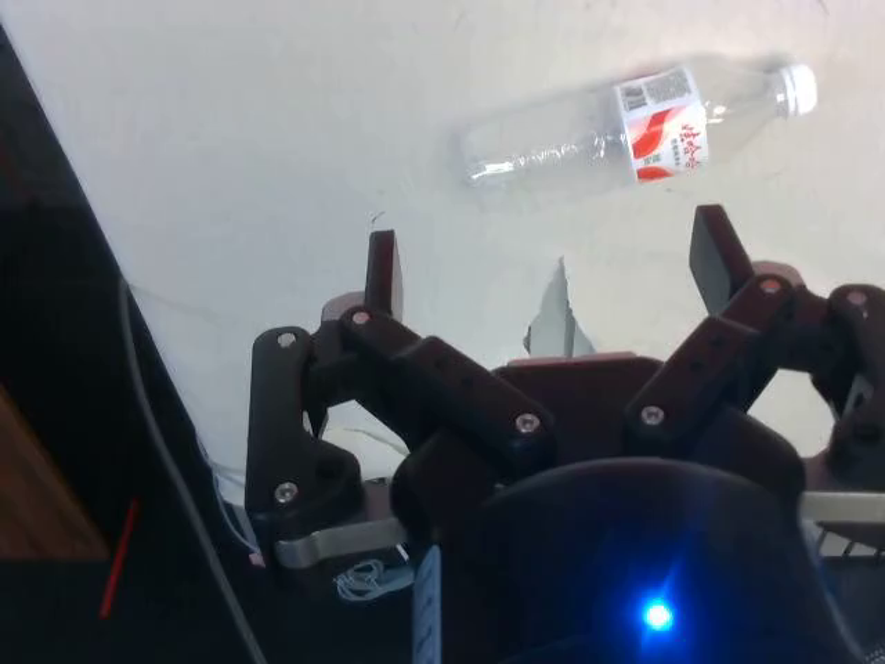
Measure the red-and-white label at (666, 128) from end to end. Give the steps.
True size ≈ 6.5 cm
Edges: (654, 75), (677, 174)
Size in pixels = √((677 − 654)² + (174 − 75)²) = 102 px
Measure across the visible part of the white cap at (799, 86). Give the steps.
True size ≈ 3.1 cm
Edges: (795, 64), (805, 113)
Size in pixels = √((805 − 795)² + (113 − 64)²) = 50 px
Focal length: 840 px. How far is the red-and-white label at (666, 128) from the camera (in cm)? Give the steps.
Depth = focal length × true size / size in pixels = 840 × 6.5 / 102 = 53.5 cm
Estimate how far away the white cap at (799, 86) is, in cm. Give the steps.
Depth = focal length × true size / size in pixels = 840 × 3.1 / 50 = 52.1 cm
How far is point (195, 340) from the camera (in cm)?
77.2
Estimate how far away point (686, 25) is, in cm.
54.6
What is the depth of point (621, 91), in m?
0.551
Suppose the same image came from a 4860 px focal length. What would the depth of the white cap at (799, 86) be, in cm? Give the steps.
Depth = focal length × true size / size in pixels = 4860 × 3.1 / 50 = 301.3 cm
